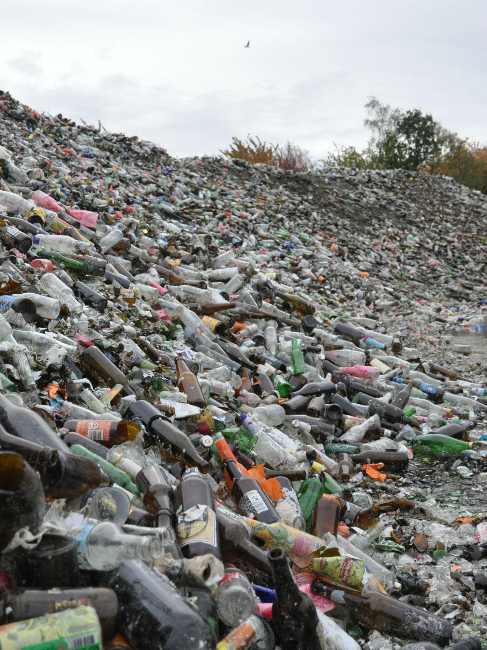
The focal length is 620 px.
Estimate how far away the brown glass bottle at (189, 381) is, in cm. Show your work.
Edge pixels: (177, 356), (201, 407)
Physical size ~ 34.1 cm
Size in the image = sqrt((201 - 177)**2 + (407 - 356)**2) = 56 px
Distance from the camera = focal length * physical size / size in the image = 620 * 34.1 / 56 = 377.5 cm
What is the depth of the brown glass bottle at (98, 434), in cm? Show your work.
Edge pixels: (64, 426), (140, 428)
Physical size ~ 31.7 cm
Size in the image = sqrt((140 - 64)**2 + (428 - 426)**2) = 76 px
Distance from the camera = focal length * physical size / size in the image = 620 * 31.7 / 76 = 258.6 cm
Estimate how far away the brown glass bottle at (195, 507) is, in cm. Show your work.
Edge pixels: (190, 468), (200, 555)
Physical size ~ 28.8 cm
Size in the image = sqrt((200 - 190)**2 + (555 - 468)**2) = 88 px
Distance from the camera = focal length * physical size / size in the image = 620 * 28.8 / 88 = 202.9 cm
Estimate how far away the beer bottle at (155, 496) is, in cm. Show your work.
Edge pixels: (149, 465), (165, 526)
Physical size ~ 22.0 cm
Size in the image = sqrt((165 - 149)**2 + (526 - 465)**2) = 63 px
Distance from the camera = focal length * physical size / size in the image = 620 * 22.0 / 63 = 216.5 cm
